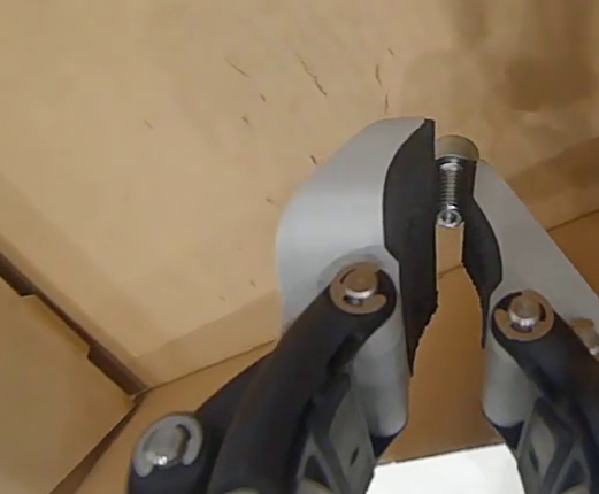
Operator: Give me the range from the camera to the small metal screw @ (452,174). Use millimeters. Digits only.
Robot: 123
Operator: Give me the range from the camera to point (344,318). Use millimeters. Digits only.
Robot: 90
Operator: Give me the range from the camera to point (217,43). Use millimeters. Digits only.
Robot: 165
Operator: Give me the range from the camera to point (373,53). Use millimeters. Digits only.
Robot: 143
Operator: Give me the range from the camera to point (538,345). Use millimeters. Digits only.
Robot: 82
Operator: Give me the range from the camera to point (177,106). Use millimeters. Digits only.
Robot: 187
